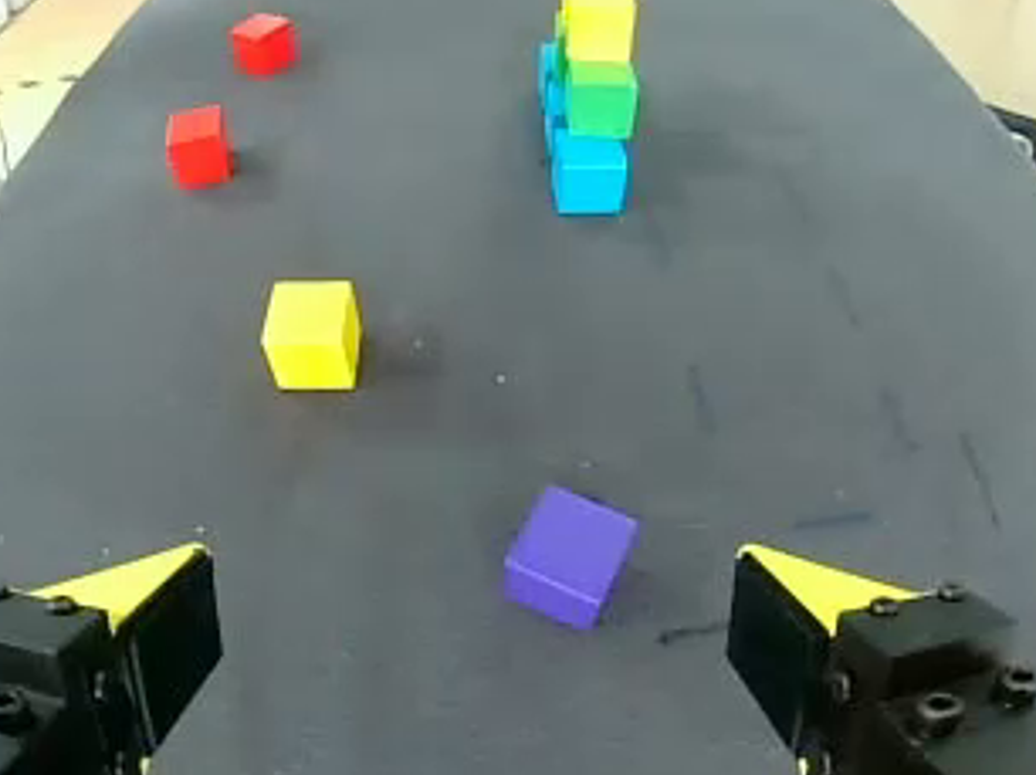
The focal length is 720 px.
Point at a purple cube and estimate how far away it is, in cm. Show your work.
Position in the image: (570, 549)
Edges: (521, 534), (613, 578)
Span in the image = √((613 − 521)² + (578 − 534)²) = 102 px
Real span ≈ 2.9 cm
Depth = focal length × real span ÷ span in the image = 720 × 2.9 ÷ 102 = 20.5 cm
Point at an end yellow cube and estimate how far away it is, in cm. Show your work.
Position in the image: (316, 329)
Edges: (311, 282), (311, 387)
Span in the image = 387 − 282 = 105 px
Real span ≈ 3.9 cm
Depth = focal length × real span ÷ span in the image = 720 × 3.9 ÷ 105 = 26.7 cm
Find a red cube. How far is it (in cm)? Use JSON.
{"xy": [262, 42], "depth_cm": 41.7}
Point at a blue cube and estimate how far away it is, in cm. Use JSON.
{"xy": [587, 164], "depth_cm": 31.8}
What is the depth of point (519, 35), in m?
0.461
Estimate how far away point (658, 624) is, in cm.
20.5
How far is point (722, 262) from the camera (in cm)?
31.3
